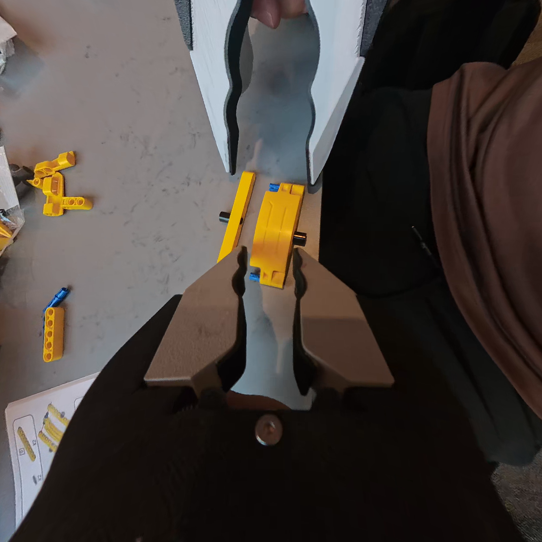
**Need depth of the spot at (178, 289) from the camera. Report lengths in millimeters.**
The depth is 167 millimeters.

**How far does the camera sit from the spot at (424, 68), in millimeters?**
Depth: 469 millimeters.

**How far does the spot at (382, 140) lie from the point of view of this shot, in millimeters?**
It's about 236 millimeters away.

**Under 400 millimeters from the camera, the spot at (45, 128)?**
yes

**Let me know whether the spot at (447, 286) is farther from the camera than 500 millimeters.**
no

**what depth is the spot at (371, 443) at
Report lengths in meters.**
Depth: 0.048 meters.

